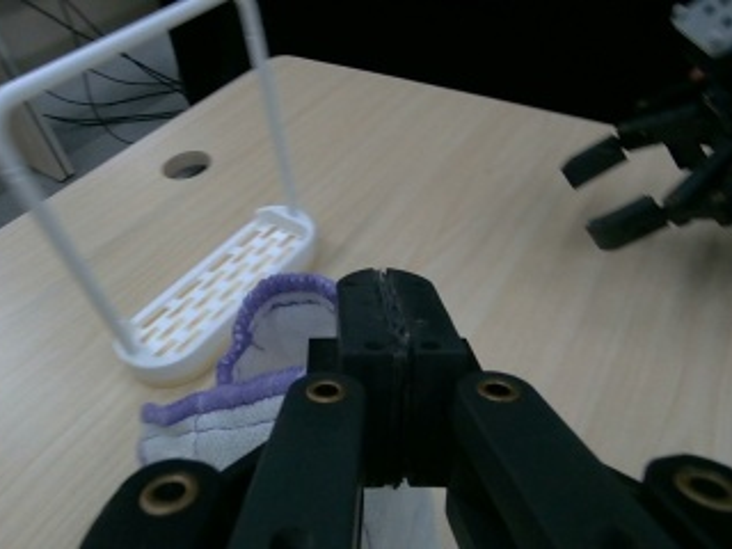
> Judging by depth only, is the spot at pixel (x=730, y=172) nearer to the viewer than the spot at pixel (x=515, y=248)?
yes
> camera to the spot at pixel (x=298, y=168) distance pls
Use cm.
approximately 47.1 cm
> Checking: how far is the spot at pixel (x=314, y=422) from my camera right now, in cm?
approximately 6.4 cm
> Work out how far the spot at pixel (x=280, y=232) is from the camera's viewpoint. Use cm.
approximately 39.0 cm
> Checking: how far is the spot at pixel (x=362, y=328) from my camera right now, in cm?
approximately 8.8 cm
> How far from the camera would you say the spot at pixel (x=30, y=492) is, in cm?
approximately 26.7 cm
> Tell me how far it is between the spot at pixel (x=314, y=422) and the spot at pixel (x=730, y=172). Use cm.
approximately 30.7 cm
